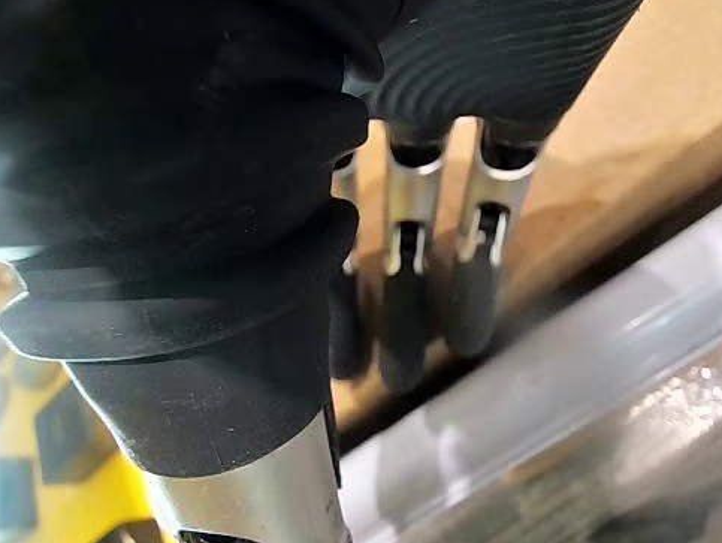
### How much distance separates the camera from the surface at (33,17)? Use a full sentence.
The image puts the surface at (33,17) at a depth of 0.041 m.

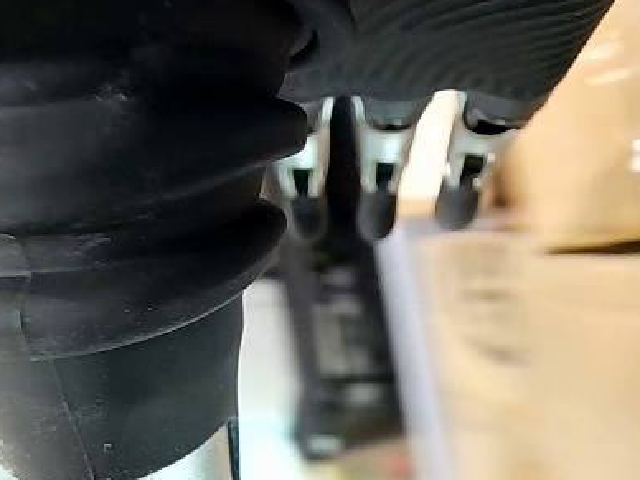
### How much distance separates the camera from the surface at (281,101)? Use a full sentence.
The image puts the surface at (281,101) at a depth of 0.069 m.

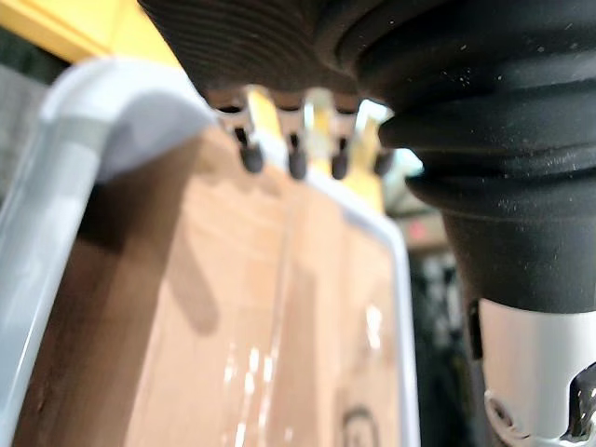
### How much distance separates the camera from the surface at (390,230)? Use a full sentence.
The image puts the surface at (390,230) at a depth of 0.405 m.

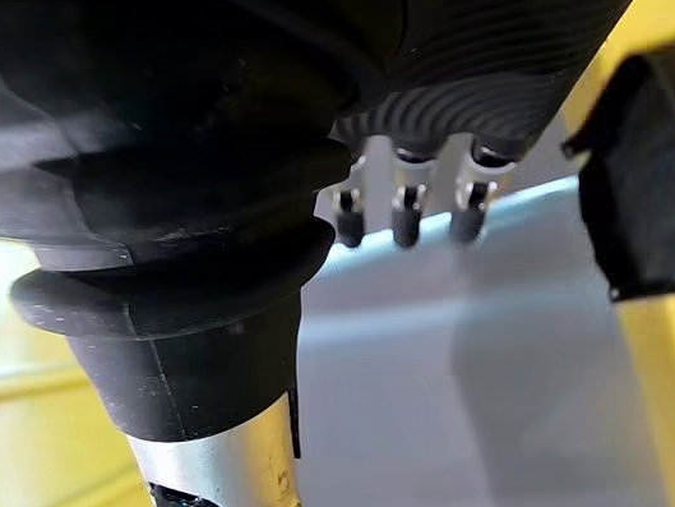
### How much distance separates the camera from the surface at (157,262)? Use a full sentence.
The image puts the surface at (157,262) at a depth of 0.064 m.

